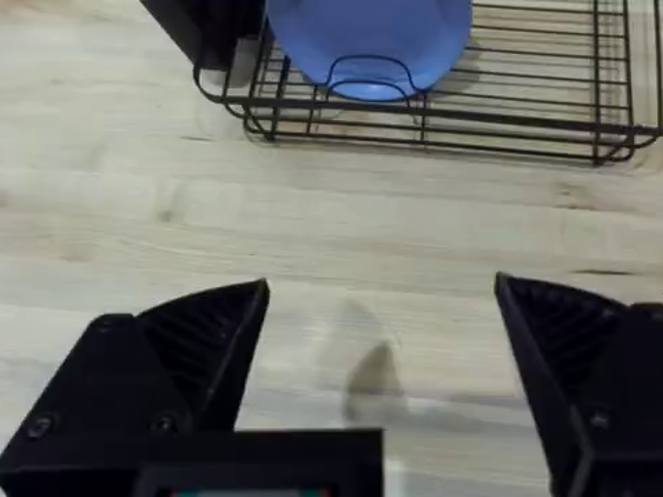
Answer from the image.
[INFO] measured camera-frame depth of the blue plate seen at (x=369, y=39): 0.464m
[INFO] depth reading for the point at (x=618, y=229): 0.442m
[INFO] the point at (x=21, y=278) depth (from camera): 0.505m
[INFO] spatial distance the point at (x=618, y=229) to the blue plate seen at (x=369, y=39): 0.289m
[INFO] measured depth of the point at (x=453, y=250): 0.458m
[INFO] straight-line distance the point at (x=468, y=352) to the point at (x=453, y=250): 0.093m
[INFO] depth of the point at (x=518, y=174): 0.469m
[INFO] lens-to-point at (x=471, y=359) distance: 0.429m
